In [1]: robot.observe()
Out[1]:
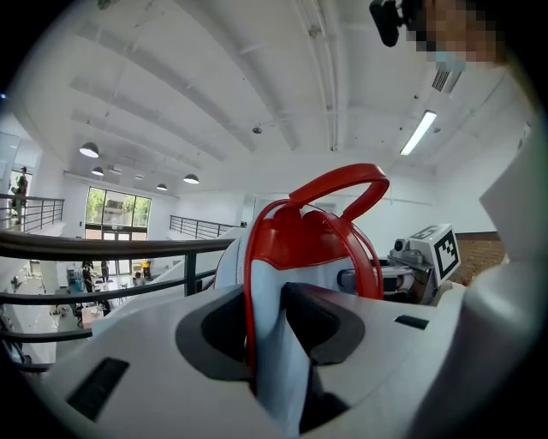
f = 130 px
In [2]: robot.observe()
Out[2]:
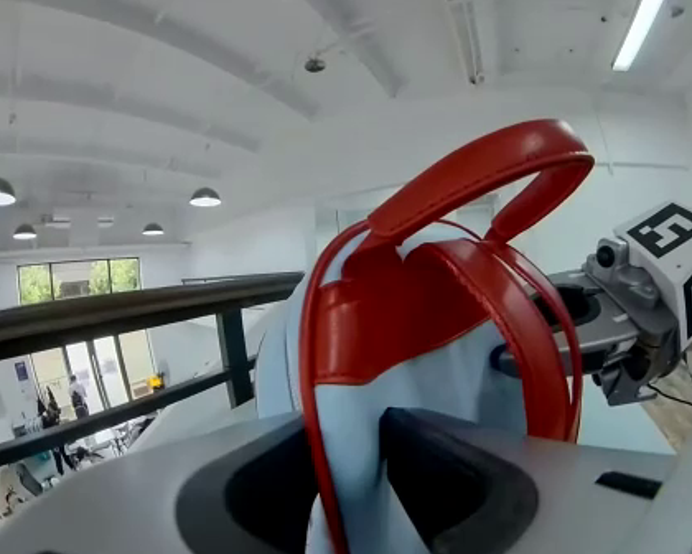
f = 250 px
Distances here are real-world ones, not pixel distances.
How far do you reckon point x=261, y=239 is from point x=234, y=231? 1.06 m
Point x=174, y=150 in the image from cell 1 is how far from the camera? 4.28 m
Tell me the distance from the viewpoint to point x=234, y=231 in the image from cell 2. 6.32 m
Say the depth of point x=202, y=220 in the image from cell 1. 5.97 m
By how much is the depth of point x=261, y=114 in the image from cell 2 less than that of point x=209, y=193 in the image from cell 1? 1.74 m
